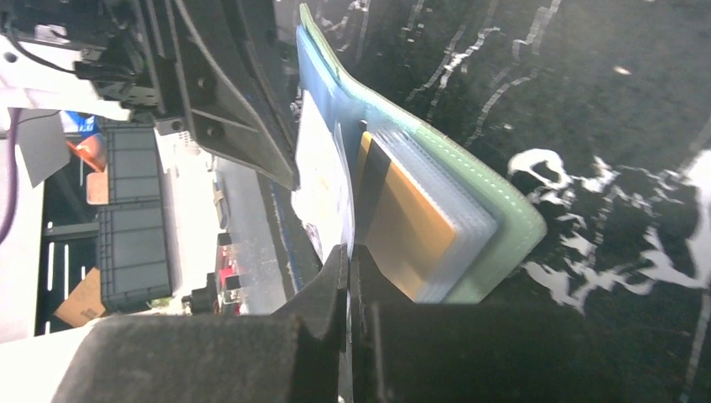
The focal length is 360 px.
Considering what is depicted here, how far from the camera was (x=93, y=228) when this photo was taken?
2.37 metres

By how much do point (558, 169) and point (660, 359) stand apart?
58 millimetres

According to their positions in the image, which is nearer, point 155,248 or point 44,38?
point 44,38

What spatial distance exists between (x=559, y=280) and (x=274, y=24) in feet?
0.60

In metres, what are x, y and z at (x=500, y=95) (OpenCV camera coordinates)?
(0.053, -0.040, 0.132)

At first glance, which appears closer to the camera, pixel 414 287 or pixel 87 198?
pixel 414 287

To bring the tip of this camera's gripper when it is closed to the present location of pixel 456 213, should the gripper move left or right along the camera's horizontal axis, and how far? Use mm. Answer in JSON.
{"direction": "right", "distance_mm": 35}

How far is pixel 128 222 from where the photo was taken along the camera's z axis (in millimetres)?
2237

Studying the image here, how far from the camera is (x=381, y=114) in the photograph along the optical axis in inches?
5.58

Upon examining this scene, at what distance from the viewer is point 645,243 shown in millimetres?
96

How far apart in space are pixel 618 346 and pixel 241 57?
0.20 metres

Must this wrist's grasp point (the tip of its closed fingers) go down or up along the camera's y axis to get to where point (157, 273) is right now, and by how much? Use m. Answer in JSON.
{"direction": "down", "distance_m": 0.382}

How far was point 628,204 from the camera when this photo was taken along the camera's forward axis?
3.87 inches

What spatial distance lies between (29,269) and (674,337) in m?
3.00

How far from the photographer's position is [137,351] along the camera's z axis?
0.03m

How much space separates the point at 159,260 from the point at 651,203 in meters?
2.46

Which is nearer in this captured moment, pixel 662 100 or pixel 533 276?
pixel 662 100

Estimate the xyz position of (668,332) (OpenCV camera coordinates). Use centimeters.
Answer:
(8.1, 3.3, 9.3)

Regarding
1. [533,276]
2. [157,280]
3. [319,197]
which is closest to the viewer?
[533,276]

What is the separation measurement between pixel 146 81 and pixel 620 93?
0.31 metres

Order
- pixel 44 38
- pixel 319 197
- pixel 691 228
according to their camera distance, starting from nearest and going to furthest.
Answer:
pixel 691 228, pixel 319 197, pixel 44 38

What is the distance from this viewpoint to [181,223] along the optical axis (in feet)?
7.60

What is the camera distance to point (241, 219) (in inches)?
27.07

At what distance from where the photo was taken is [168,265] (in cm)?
217.2

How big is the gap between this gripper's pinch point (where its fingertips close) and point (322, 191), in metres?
0.03

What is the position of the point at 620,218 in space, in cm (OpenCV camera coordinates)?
(7.4, 0.4, 10.0)

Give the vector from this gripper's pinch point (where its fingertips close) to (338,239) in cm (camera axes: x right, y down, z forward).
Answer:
(-0.6, -0.4, 0.7)
